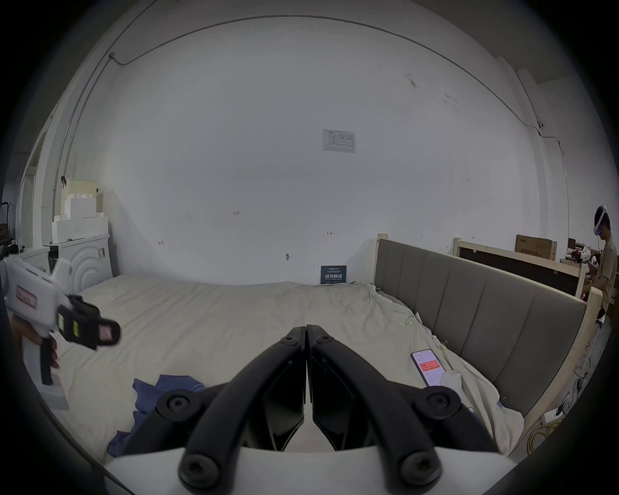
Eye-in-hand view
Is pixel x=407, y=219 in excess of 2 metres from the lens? No.
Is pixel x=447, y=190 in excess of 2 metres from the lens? No.
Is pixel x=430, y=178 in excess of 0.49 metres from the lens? Yes.
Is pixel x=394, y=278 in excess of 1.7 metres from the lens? No.
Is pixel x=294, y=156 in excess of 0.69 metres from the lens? Yes.
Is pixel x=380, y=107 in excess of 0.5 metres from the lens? Yes.
